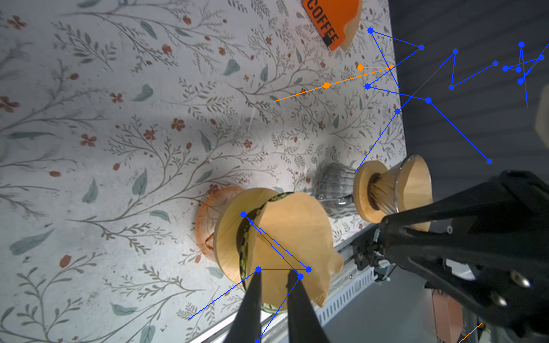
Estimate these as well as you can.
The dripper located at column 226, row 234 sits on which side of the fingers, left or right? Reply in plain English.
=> Going by the photo, left.
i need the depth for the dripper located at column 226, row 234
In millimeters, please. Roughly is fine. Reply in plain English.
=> That's 192 millimetres.
